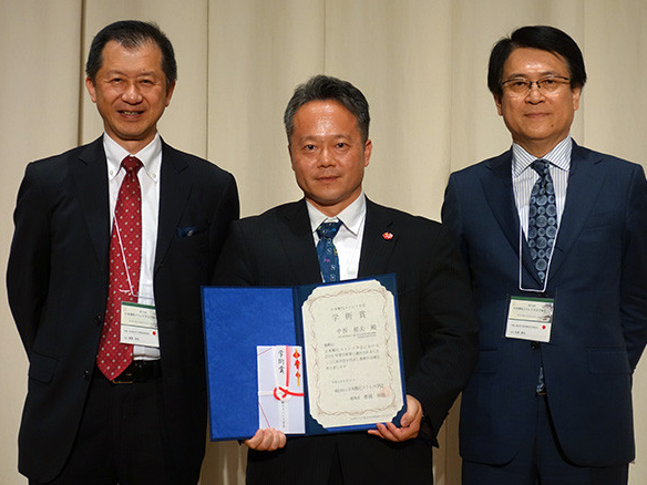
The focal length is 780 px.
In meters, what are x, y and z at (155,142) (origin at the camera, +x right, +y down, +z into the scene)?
(-0.46, -0.28, 2.15)

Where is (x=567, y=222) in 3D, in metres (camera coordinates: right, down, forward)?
(0.64, -0.05, 2.04)

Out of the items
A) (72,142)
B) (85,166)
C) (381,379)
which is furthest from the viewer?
(72,142)

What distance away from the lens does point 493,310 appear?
6.74 feet

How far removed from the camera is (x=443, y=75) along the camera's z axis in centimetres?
312

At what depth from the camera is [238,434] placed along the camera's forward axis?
1.73 metres

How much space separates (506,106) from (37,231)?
1305 millimetres

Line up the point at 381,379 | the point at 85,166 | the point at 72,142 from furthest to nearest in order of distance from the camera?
1. the point at 72,142
2. the point at 85,166
3. the point at 381,379

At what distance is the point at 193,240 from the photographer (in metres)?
2.09

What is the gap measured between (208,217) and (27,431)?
2.39ft

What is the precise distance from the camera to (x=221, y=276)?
195cm

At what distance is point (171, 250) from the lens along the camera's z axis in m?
2.05

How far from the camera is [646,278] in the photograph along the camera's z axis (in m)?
2.09

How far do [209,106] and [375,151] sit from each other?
0.70 metres

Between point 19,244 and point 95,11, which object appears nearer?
point 19,244

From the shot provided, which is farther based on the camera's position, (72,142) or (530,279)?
(72,142)

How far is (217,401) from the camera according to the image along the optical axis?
1735 millimetres

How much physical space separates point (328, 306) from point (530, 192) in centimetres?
72

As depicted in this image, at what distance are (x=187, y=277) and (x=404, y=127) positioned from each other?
1396 mm

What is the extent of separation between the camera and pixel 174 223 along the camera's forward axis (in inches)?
81.3

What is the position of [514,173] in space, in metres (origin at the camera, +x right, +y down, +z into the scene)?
(0.53, -0.19, 2.16)

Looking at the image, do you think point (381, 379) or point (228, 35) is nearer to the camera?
point (381, 379)

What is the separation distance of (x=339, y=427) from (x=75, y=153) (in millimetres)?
1038
